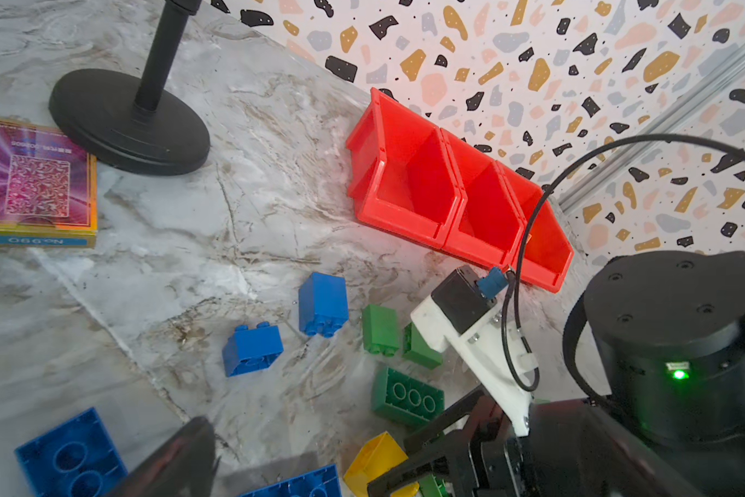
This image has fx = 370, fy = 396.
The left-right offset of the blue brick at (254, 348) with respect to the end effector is nine centimetres left.
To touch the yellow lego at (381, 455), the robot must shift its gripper one centimetre left, seventeen centimetres down and eleven centimetres forward.
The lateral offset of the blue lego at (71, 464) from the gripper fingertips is sixteen centimetres left.
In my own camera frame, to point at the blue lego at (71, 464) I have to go down.
